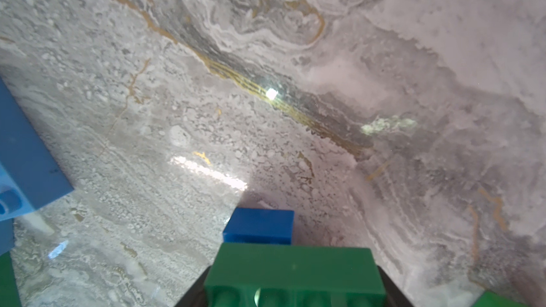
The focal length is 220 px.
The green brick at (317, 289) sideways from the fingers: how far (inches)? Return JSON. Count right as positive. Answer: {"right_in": 0.3}
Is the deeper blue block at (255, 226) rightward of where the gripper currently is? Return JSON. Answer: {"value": false}
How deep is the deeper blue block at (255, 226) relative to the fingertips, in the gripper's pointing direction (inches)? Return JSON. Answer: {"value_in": 0.6}
